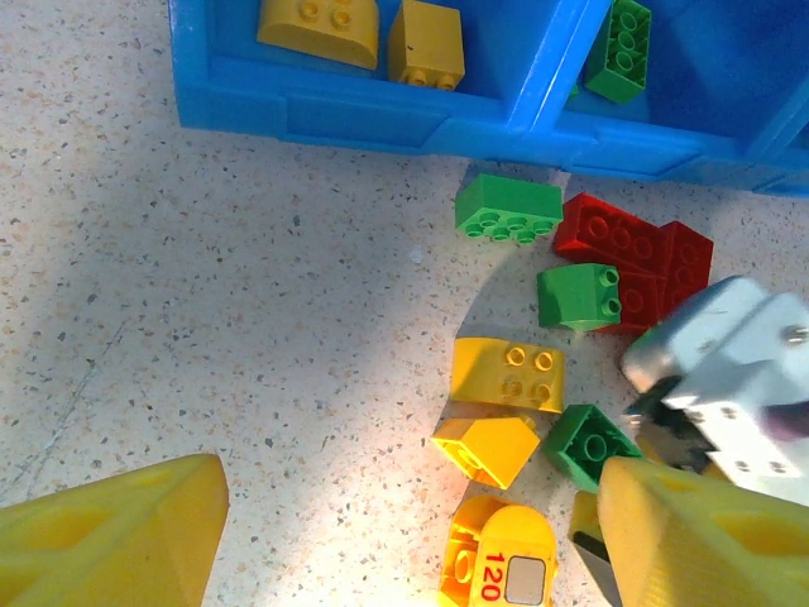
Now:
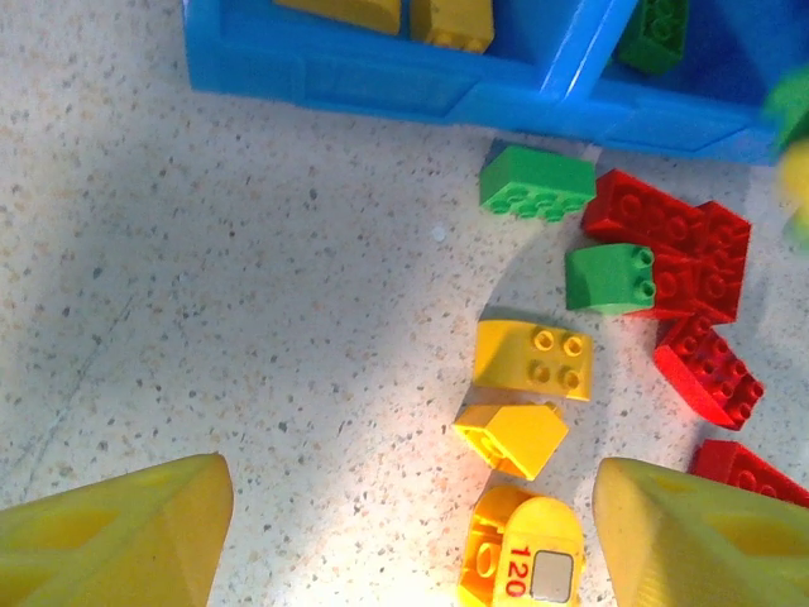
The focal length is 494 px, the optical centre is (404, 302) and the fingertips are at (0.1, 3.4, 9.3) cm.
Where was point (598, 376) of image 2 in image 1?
[570, 388]
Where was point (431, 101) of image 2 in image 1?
[407, 133]
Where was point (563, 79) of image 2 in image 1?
[528, 112]
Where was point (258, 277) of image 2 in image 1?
[245, 300]
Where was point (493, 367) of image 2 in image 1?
[469, 382]
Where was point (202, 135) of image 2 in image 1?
[191, 167]
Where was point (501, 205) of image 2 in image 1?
[475, 228]
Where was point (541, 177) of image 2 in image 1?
[511, 203]
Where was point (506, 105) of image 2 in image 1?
[476, 137]
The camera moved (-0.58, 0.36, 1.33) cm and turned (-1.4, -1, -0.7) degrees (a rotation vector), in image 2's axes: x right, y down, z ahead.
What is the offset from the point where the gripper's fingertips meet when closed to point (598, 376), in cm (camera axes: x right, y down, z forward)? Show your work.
Match in image 1: (570, 388)
Lens distortion: small
Without the rotation = (570, 388) rotated by (1.4, 1, 0.7) degrees = (578, 378)
Disparity in x = 578 - 598 = -20 px
Pixels from centre = 578 - 404 = 174 px
Depth = (focal length * move right - pixels from centre * move ahead) / disparity = (494 * (-0.58) - 174 * 1.33) / (-20) = (-286.52 - 231.42) / (-20) = -517.94 / (-20) = 25.9 cm
Right of the camera = (x - centre x) * depth / focal length = (598 - 404) * 25.9 / 494 = 10.2 cm
Down from the camera = (y - centre y) * depth / focal length = (376 - 302) * 25.9 / 494 = 3.9 cm
Offset = (right, down, depth) - fingertips = (10.2, 3.9, 25.9) - (0.1, 3.4, 9.3) = (10.1, 0.5, 16.6) cm
If I closed now, would that point be between the fingertips? no
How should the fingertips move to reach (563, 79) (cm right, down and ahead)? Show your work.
Match in image 1: (528, 112)
Lens distortion: small
Without the rotation = (528, 112) rotated by (1.4, 1, 0.7) degrees = (541, 99)
Disparity in x = 541 - 563 = -22 px
Pixels from centre = 541 - 404 = 137 px
Depth = (focal length * move right - pixels from centre * move ahead) / disparity = (494 * (-0.58) - 137 * 1.33) / (-22) = (-286.52 - 182.21) / (-22) = -468.73 / (-22) = 21.3 cm
Right of the camera = (x - centre x) * depth / focal length = (563 - 404) * 21.3 / 494 = 6.9 cm
Down from the camera = (y - centre y) * depth / focal length = (79 - 302) * 21.3 / 494 = -9.6 cm
Offset = (right, down, depth) - fingertips = (6.9, -9.6, 21.3) - (0.1, 3.4, 9.3) = (6.8, -13.0, 12.0) cm
If I closed now, would that point be between the fingertips? no
